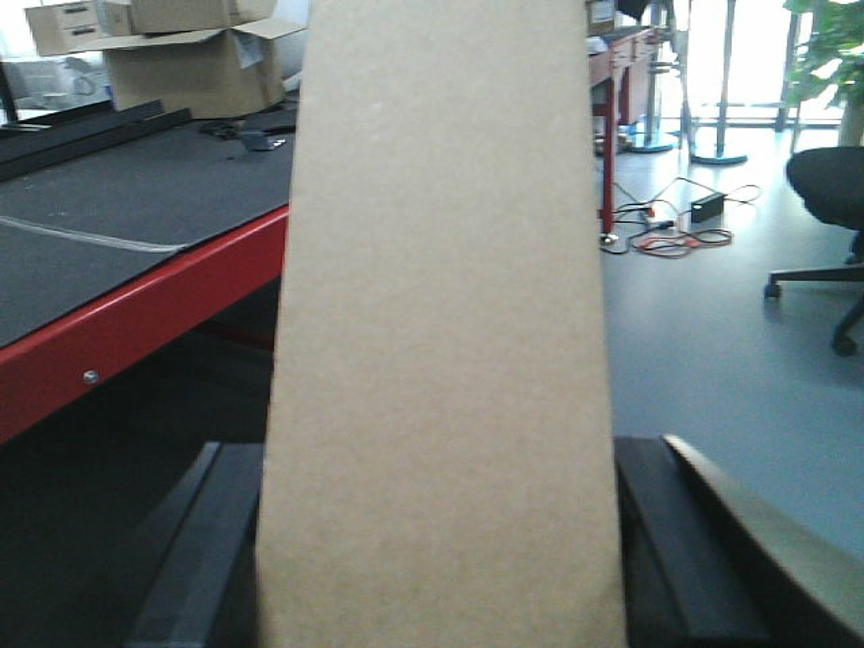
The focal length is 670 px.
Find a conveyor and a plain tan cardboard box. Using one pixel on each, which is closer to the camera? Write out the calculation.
Conveyor: at (122, 216), depth: about 128.9 cm
Plain tan cardboard box: at (440, 326), depth: about 8.9 cm
Depths: 8.9 < 128.9
Closer: plain tan cardboard box
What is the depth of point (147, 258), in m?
1.060
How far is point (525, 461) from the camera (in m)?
0.085
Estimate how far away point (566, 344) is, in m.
0.088
